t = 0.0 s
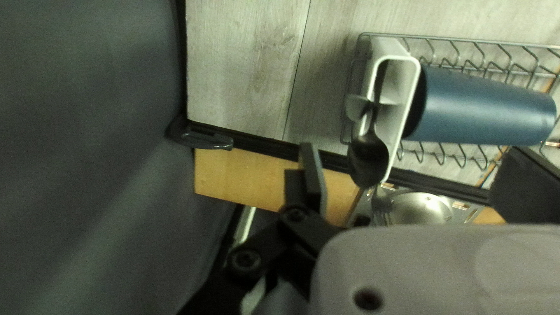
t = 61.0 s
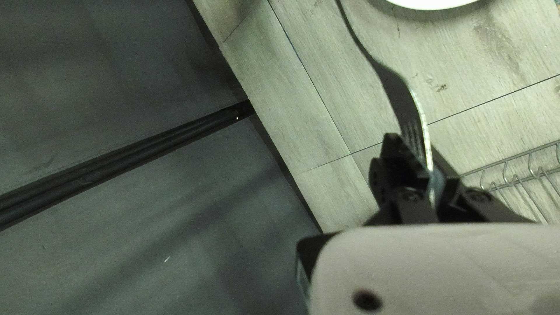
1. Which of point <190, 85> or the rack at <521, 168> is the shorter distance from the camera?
the rack at <521, 168>
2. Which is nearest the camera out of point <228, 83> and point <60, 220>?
point <60, 220>
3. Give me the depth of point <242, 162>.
684 mm
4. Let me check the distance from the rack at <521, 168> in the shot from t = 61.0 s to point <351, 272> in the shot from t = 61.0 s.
435 mm
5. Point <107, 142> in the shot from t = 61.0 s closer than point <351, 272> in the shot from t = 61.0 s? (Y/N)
N
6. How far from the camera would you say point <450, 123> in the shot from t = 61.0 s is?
428 mm
